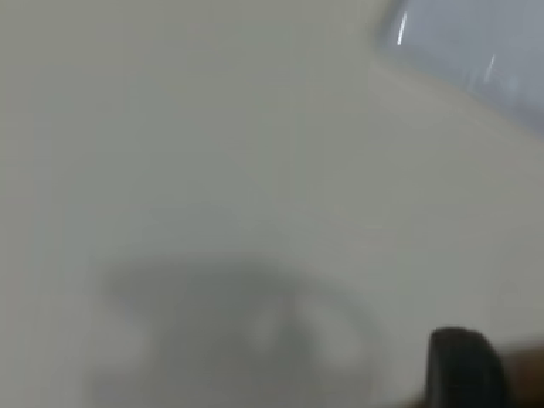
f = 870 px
How much distance lies between pixel <211, 111> and pixel <427, 228>, point to point in inches? -> 6.2 in
Under 13 in from the camera, pixel <265, 291>? Reply YES or NO. -> NO
If you measured straight from pixel <213, 173> to pixel <524, 223> with a ruler, what would you get in inches? -> 7.9 in
the depth at pixel <211, 111> in inches? -> 21.7 in
I want to know how far pixel <238, 340> is from pixel <265, 291>. [inches] -> 1.4 in
Pixel <376, 41> is how far from the camera in inches? -> 22.0 in
what is distance of pixel <238, 340> to the camera
[inches] -> 21.3 in
Pixel <524, 223>: more than 30 in from the lens or not? Reply YES or NO. -> NO
